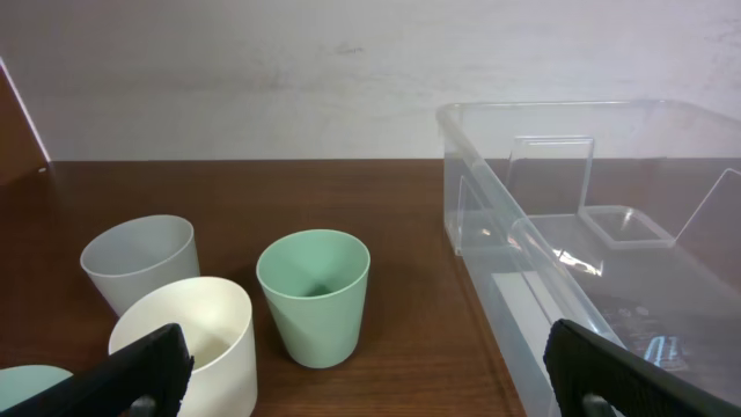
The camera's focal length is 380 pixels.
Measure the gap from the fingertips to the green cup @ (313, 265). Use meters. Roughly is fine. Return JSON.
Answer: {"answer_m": 0.21}
